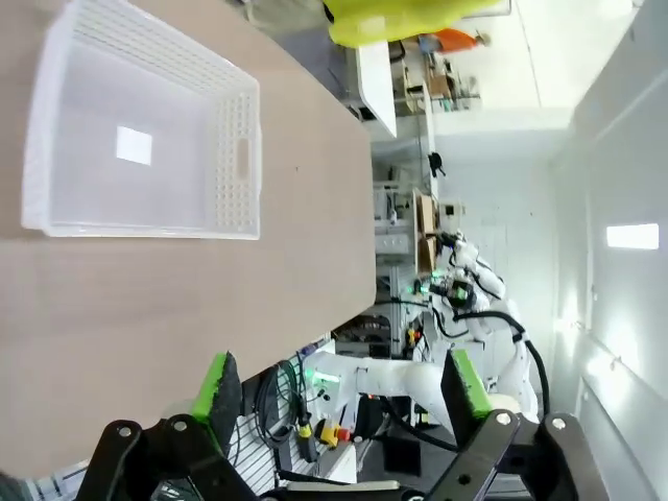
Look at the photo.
Report the point-to-point distance between the basket near <242, 157> and the point at <559, 193>.
~15.8 feet.
Can you estimate how far the point at <488, 23> is from the point at <405, 262>?
~11.4 feet.
Give me the range from the camera to the point at <488, 23>.
~12.9 feet.
Depth to the point at <331, 370>, please.
~3.6 feet.
Work out whether the point at <405, 262> or the basket near <242, 157> is the more distant one.
The point at <405, 262>.
Which sits closer to the camera, the point at <559, 193> or the point at <616, 409>, in this frame?
The point at <616, 409>.
I want to know how far the point at <331, 370> is from the point at <514, 30>.
~15.7 feet.
how far away is the point at <412, 72> from the camera in this shot
~12.7 feet.
